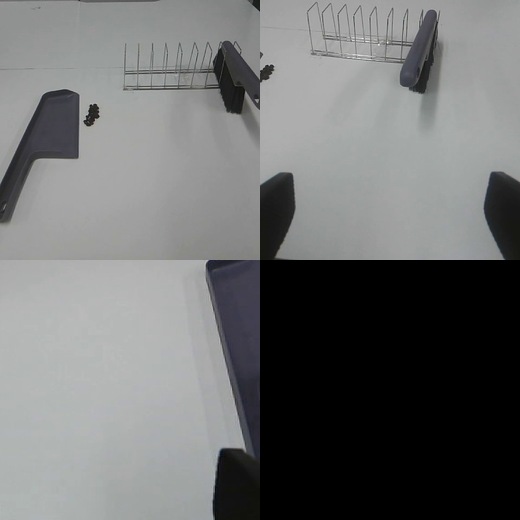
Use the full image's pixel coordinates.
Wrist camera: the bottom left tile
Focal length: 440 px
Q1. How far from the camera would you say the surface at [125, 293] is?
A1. 58.1 centimeters, roughly.

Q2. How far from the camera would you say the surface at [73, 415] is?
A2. 45.8 centimeters, roughly.

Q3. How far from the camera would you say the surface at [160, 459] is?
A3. 41.8 centimeters, roughly.

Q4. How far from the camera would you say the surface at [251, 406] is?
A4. 45.0 centimeters, roughly.

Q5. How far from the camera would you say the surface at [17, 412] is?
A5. 46.5 centimeters, roughly.

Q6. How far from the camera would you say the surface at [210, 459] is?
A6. 41.4 centimeters, roughly.

